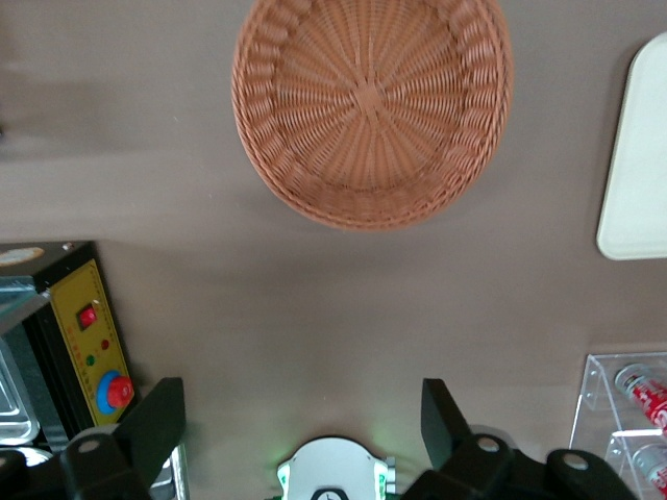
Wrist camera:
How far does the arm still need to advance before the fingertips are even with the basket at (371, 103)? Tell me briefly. About 33.8 cm, forward only.
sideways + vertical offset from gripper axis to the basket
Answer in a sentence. Move 5.5 cm to the right and 17.5 cm up to align with the basket.
